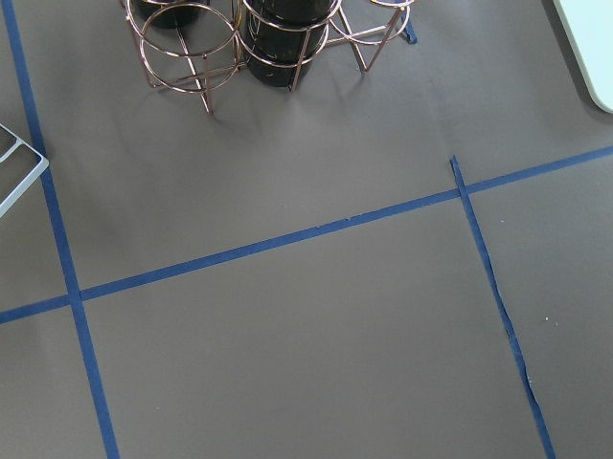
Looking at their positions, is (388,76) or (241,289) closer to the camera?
(241,289)

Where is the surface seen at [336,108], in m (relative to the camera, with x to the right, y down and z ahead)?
(0.032, -0.132, 0.477)

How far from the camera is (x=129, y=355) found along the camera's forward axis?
40.6cm

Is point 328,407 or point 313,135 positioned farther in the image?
point 313,135

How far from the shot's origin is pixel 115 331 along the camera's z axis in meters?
0.406

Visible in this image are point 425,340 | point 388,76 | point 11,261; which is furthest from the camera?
point 388,76

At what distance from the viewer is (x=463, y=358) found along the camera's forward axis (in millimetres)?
460

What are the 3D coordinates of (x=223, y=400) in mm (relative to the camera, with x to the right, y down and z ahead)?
(-77, 158, 414)

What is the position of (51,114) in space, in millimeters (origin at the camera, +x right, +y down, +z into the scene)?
(-244, -112, 424)

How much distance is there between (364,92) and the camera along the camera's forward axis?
0.485 metres

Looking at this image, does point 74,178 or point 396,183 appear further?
point 396,183

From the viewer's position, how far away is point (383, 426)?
17.17 inches

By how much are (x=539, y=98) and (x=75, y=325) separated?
55.4 centimetres

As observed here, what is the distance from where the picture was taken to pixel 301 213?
1.486ft

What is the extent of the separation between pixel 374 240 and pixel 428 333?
0.111 m

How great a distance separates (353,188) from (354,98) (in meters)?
0.101

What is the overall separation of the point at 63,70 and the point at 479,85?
0.443m

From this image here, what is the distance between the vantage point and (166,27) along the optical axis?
453 millimetres

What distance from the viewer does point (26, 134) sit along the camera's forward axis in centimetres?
41.8

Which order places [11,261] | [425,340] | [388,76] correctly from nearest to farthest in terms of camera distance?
[11,261]
[425,340]
[388,76]

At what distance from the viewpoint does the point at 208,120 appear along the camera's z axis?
45.0 cm

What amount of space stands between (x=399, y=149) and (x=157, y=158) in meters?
0.252

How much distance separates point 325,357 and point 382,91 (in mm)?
290
